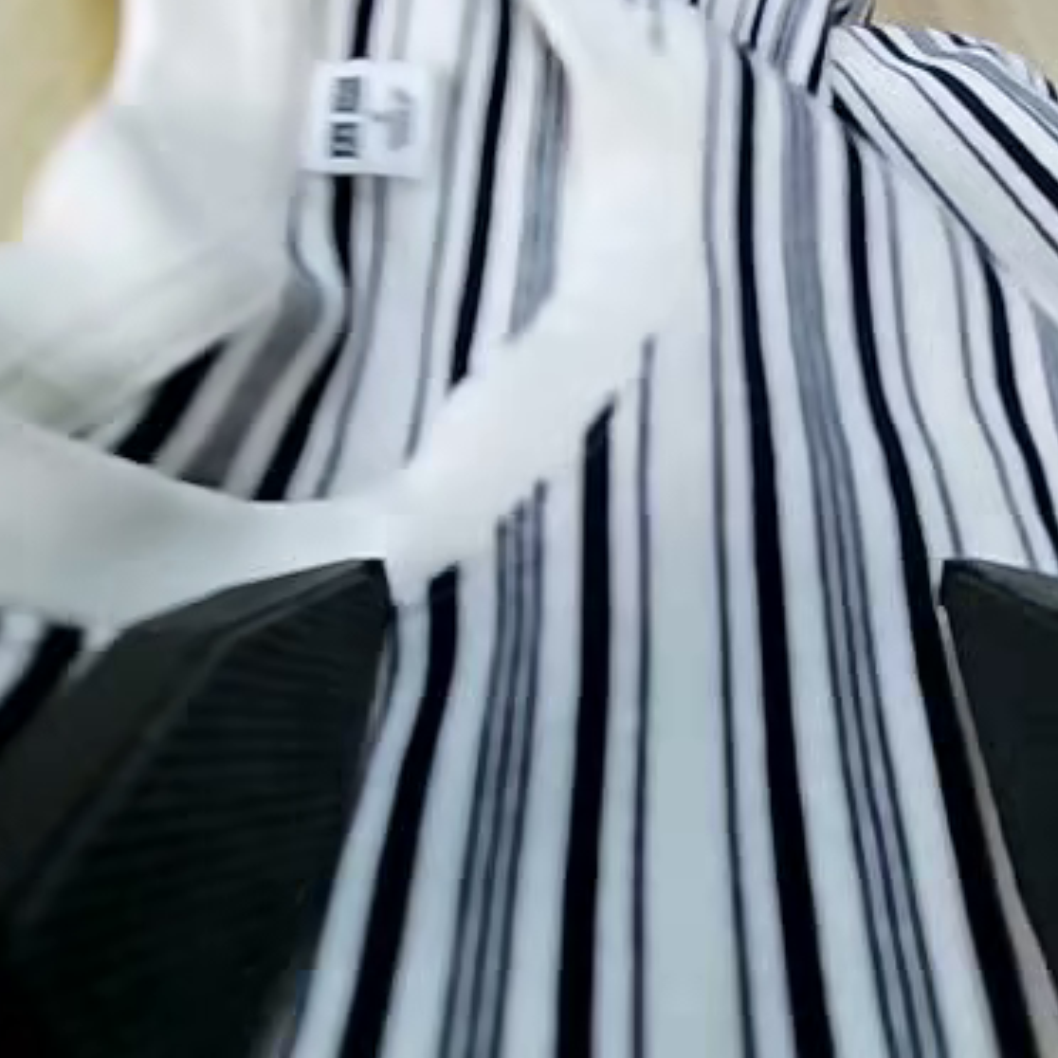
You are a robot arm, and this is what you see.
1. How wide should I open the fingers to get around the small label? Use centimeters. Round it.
roughly 2cm
